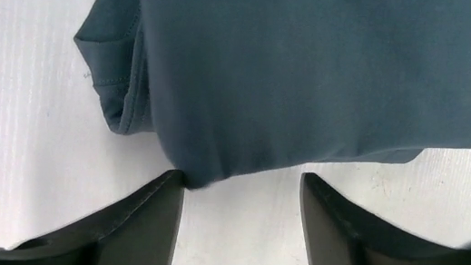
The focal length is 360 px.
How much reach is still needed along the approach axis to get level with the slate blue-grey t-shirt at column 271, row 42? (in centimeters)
In the pointing direction, the distance still to close between the jaws and the slate blue-grey t-shirt at column 271, row 42 is 7.6 cm.

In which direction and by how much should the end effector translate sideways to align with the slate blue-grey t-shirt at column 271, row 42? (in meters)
The TCP must translate sideways to align with the slate blue-grey t-shirt at column 271, row 42, by 0.014 m to the right.

